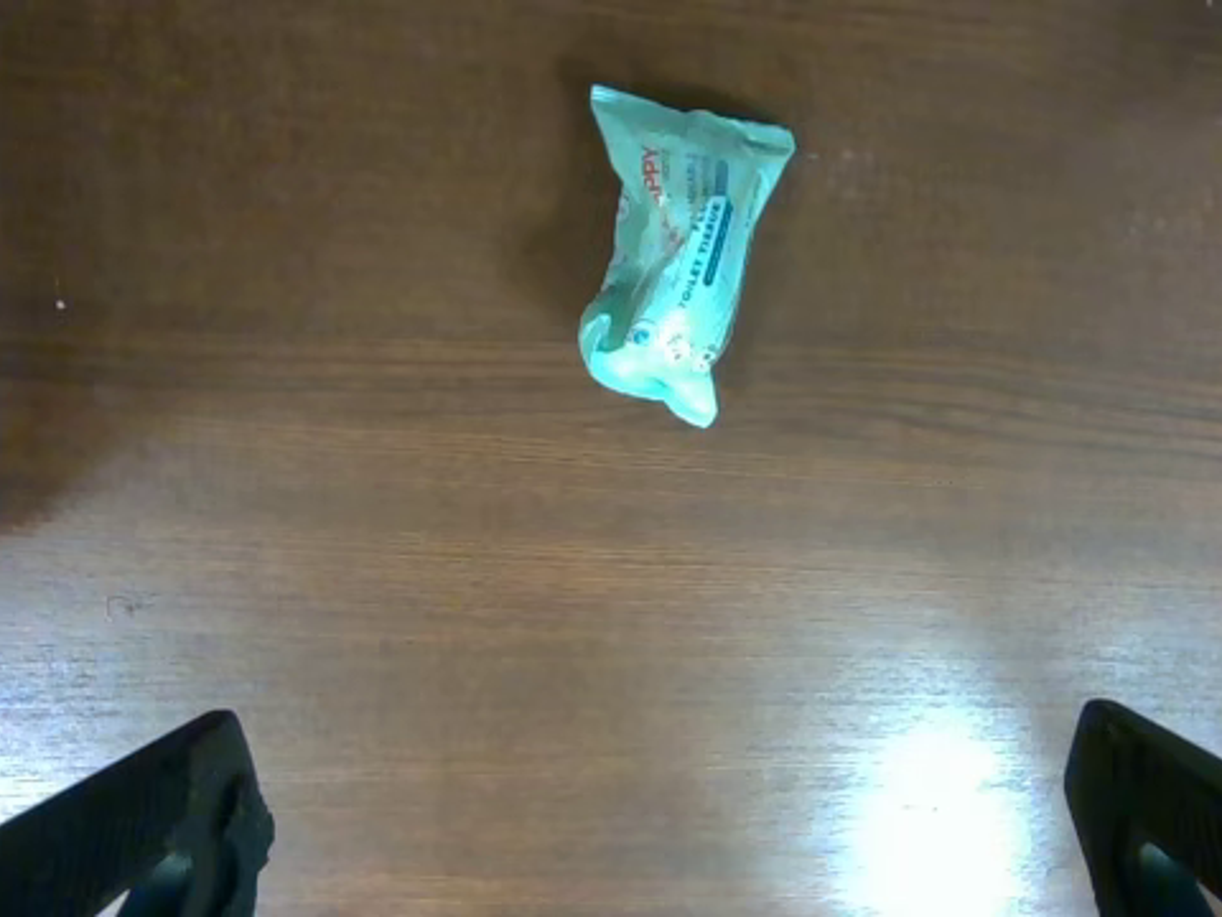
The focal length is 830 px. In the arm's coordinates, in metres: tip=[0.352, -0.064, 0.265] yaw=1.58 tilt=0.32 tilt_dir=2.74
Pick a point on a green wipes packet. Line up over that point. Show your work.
Green wipes packet: pixel (696, 161)
Spot straight below the gripper: (580, 436)
Error right in the image ≈ 0.043 m
Error up in the image ≈ 0.110 m
Image right, in the arm's axes = (cos(yaw), sin(yaw)) = (cos(1.58), sin(1.58)) = (-0.009, 1.000)
Image up, in the arm's axes = (-sin(yaw), cos(yaw)) = (-1.000, -0.009)
Move = error right * image right + error up * image up = 0.043 * (-0.009, 1.000) + 0.110 * (-1.000, -0.009) = (-0.110, 0.042) m
Target = tip + move = (0.352, -0.064) + (-0.110, 0.042) = (0.242, -0.022) m
Length of the move = sqrt((-0.110)^2 + 0.042^2) = 0.118 m
Lined up to begin with (within 0.02 m)? 0.118 >= 0.02, so no
